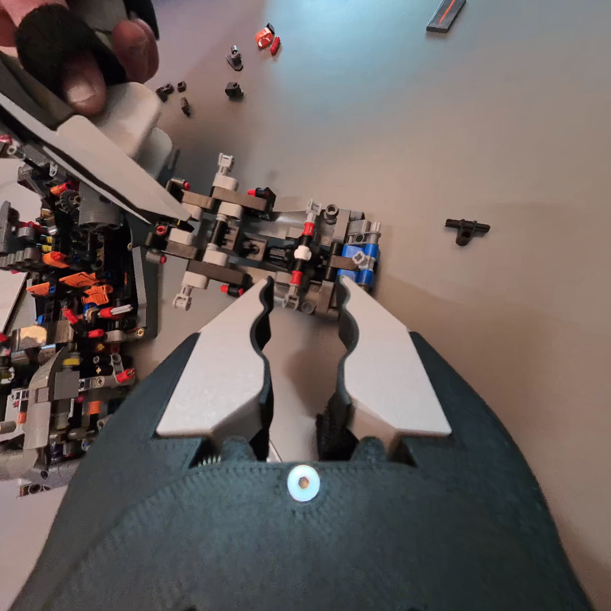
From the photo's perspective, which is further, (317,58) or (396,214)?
(317,58)

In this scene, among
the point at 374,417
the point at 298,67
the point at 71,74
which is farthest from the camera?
the point at 298,67

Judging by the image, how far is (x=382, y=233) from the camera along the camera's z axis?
0.174 meters

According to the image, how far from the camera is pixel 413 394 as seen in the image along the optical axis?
0.071 meters

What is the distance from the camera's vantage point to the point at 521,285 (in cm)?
14.7

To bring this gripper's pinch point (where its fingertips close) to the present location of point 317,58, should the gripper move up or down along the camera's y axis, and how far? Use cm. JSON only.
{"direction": "up", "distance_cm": 19.6}

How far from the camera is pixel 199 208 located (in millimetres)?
160

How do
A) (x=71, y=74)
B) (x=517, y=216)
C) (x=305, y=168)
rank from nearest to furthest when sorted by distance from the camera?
(x=71, y=74)
(x=517, y=216)
(x=305, y=168)

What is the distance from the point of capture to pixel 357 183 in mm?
186

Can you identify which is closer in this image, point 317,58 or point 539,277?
point 539,277

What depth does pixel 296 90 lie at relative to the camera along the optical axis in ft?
0.717

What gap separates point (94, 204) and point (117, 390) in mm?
136

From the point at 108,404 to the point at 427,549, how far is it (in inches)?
8.70

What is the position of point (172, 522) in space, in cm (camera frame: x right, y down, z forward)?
(-2.3, 3.7, 4.4)

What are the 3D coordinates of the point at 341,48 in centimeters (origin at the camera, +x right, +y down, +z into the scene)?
(3.0, -21.6, 21.5)

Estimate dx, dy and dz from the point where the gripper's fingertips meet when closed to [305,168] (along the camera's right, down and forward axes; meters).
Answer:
(0.000, -0.092, 0.049)

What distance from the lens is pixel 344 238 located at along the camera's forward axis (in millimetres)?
158

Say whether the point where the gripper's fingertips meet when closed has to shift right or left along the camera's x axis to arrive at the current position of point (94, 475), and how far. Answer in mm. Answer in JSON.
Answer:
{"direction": "left", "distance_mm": 44}

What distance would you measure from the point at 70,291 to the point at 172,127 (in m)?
0.179

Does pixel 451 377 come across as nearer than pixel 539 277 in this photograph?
Yes

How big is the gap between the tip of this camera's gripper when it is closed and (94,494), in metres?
0.121

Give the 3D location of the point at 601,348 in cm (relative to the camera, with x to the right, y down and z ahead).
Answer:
(15.3, 2.2, 13.2)

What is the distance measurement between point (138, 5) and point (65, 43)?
0.276ft

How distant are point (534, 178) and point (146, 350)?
29.2 cm

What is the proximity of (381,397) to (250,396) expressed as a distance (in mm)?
35

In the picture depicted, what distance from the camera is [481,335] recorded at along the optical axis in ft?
0.482

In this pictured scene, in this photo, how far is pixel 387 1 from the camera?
214 millimetres
